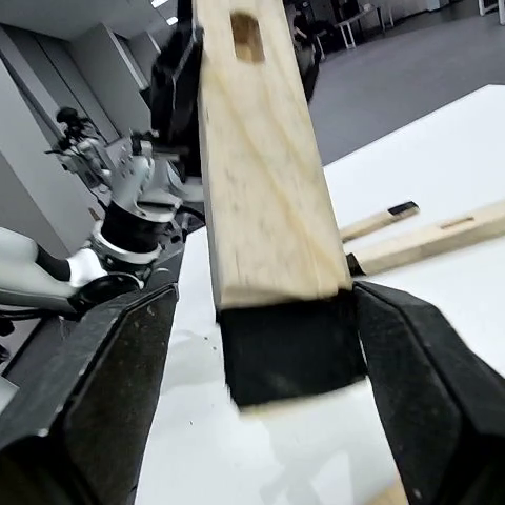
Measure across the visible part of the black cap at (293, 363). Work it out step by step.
Physical span ~ 2.8 cm
Edge pixels: (284, 303), (299, 397)
Span in the image = sqrt((299 - 284)**2 + (397 - 303)**2) = 95 px
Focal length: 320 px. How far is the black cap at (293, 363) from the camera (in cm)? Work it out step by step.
Depth = focal length * physical span / span in the image = 320 * 2.8 / 95 = 9.4 cm
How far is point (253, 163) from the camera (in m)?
0.116
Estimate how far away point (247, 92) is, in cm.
12.7
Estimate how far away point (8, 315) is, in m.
0.311
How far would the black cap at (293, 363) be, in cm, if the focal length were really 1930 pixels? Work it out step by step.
Depth = focal length * physical span / span in the image = 1930 * 2.8 / 95 = 56.9 cm
